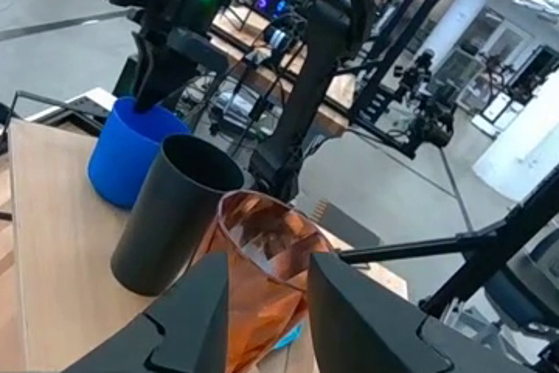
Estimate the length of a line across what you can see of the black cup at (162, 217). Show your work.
Physical size ≈ 14.3 cm
Edge pixels: (118, 280), (214, 146)
Size in pixels = √((214 - 118)² + (280 - 146)²) = 165 px
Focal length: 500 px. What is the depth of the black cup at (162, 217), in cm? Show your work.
Distance from the camera = focal length · physical size / size in pixels = 500 · 14.3 / 165 = 43.3 cm
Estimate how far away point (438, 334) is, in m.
0.069
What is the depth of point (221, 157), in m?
0.439
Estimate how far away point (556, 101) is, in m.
4.603
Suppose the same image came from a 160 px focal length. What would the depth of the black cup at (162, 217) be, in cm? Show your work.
Distance from the camera = focal length · physical size / size in pixels = 160 · 14.3 / 165 = 13.9 cm
